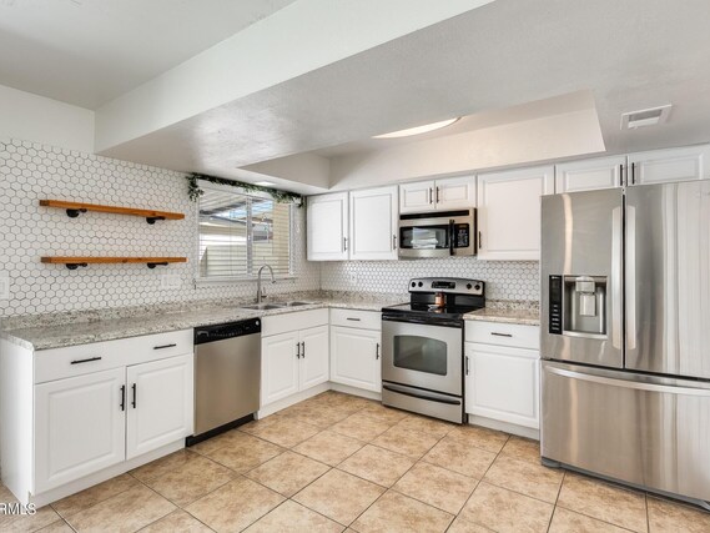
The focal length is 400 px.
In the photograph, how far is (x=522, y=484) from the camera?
7.92 feet

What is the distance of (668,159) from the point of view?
2.75m

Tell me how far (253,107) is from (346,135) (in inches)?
28.1

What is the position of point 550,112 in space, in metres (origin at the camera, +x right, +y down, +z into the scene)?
(1.45, -1.14, 2.96)

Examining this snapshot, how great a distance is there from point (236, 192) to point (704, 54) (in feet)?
11.4

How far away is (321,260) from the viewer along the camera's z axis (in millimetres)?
4587

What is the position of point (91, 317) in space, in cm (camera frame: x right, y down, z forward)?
(-189, 37, 280)

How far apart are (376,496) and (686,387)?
6.01ft

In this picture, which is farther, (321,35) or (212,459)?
(212,459)

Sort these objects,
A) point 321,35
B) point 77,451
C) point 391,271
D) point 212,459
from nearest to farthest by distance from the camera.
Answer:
1. point 321,35
2. point 77,451
3. point 212,459
4. point 391,271

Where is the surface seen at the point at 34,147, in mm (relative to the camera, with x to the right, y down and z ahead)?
(-2113, -780, 2565)

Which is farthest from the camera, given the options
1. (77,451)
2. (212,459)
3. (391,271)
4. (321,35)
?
(391,271)

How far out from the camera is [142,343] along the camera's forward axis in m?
2.52

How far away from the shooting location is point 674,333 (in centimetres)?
225

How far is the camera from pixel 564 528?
2.02m

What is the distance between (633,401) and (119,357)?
10.1ft

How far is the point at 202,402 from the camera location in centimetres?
288

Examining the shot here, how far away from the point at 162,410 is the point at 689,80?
134 inches

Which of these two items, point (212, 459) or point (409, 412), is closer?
point (212, 459)

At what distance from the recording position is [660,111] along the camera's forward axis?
82.3 inches

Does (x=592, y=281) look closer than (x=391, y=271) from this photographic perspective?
Yes

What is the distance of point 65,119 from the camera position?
2.69 metres

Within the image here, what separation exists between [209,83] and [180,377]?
1918mm
